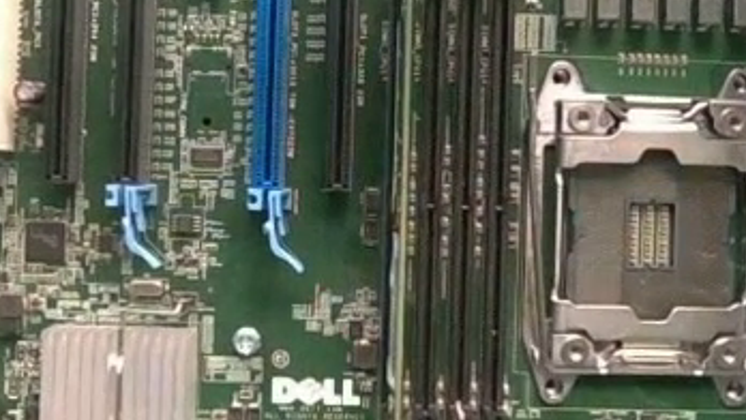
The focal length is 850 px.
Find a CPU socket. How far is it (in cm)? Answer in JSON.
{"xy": [642, 196], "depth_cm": 25.6}
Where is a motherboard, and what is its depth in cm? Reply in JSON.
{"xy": [361, 99], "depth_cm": 25.8}
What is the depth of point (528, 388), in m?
0.257
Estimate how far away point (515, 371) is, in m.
0.257
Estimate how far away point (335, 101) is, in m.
0.253
